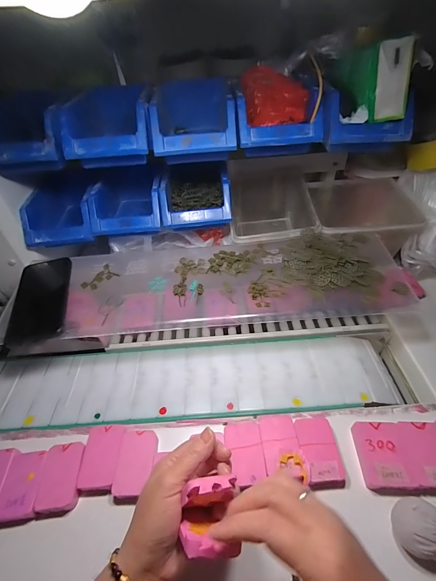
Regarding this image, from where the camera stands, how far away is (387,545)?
302 millimetres

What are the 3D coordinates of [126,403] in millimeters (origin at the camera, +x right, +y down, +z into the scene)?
(-135, 168, 420)

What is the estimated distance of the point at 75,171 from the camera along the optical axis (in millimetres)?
557

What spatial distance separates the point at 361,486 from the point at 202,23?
0.894 metres

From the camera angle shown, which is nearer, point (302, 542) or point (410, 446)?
point (302, 542)

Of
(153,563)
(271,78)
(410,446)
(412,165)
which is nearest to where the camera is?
(153,563)

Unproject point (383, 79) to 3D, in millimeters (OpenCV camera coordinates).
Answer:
(228, -291, 397)

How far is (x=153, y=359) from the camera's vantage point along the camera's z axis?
1.541ft

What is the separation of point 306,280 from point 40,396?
444mm

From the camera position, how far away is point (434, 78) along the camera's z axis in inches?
33.81

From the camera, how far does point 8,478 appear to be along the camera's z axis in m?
0.351

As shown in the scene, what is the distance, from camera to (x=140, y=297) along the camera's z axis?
1.826ft

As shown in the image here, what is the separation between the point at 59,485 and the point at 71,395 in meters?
0.123

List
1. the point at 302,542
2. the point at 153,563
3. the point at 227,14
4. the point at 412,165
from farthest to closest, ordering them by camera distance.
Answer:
the point at 227,14, the point at 412,165, the point at 153,563, the point at 302,542

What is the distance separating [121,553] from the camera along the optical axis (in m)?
0.240

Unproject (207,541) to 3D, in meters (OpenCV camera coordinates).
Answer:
(-0.008, 0.197, 0.221)

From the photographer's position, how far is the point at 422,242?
543 millimetres

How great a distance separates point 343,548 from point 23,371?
0.498 m

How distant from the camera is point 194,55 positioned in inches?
26.44

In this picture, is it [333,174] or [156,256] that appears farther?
[333,174]

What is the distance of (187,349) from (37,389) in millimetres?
241

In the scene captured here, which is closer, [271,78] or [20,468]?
[20,468]

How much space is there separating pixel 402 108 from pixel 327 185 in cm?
24.1
